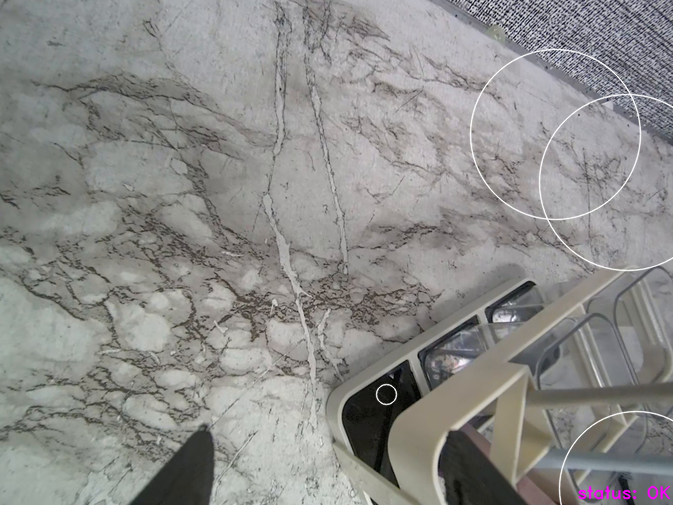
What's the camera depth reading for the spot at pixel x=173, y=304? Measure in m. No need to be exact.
About 0.21 m
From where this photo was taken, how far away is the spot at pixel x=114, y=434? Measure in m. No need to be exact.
About 0.18 m
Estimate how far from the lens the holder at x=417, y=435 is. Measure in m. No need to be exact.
About 0.15 m
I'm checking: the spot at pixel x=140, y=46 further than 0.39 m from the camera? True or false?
False
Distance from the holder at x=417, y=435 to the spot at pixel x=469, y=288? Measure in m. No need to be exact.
About 0.18 m
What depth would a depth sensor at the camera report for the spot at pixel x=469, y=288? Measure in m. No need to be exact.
About 0.31 m
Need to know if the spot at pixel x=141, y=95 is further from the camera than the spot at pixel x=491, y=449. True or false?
True
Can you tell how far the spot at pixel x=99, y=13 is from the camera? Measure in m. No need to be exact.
About 0.22 m
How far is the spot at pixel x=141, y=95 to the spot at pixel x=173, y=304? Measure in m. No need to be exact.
About 0.13 m
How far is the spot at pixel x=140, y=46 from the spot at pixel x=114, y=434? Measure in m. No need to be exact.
About 0.23 m
